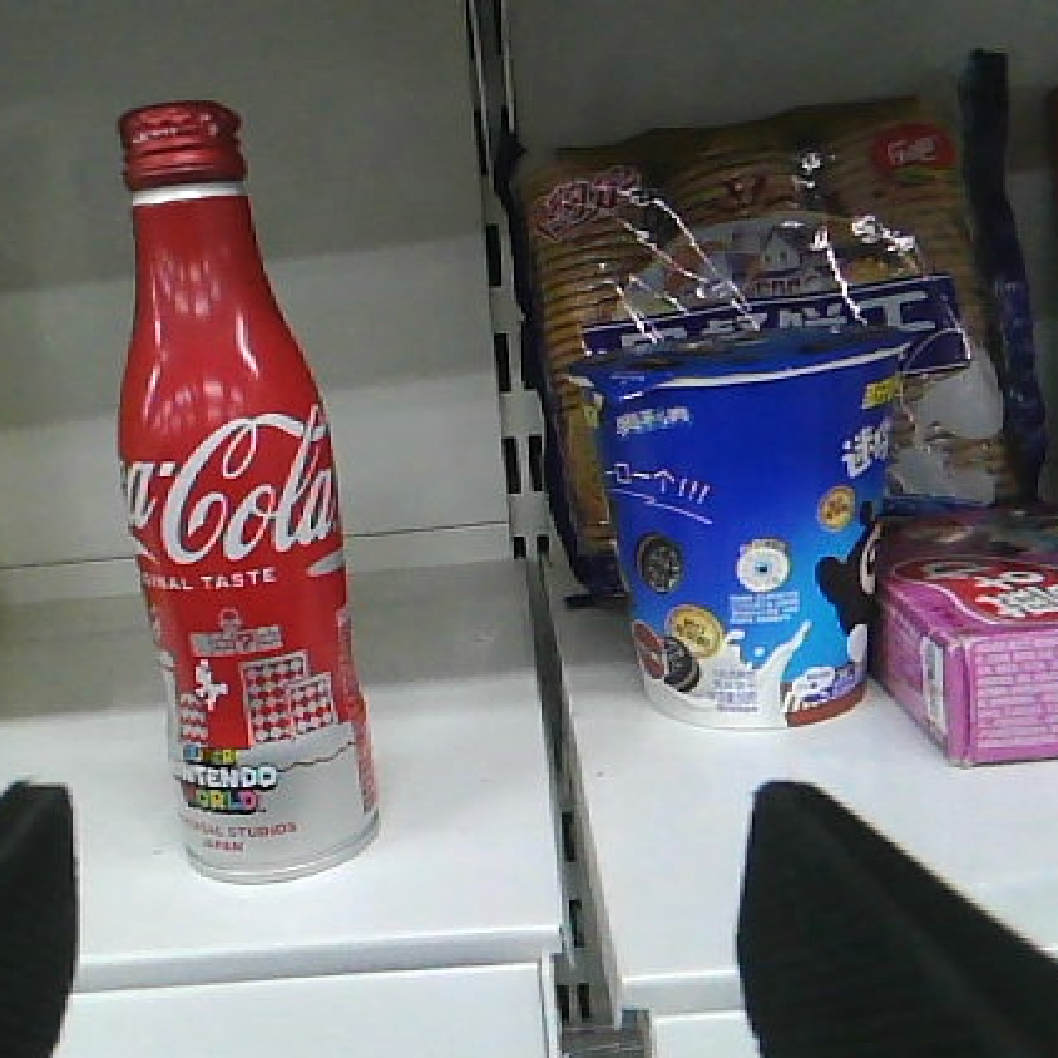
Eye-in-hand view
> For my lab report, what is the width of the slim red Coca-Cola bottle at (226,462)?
5 cm
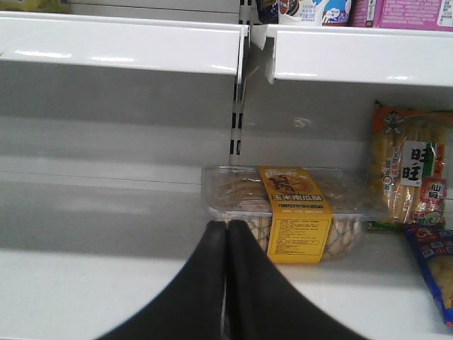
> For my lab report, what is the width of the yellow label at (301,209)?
7 cm
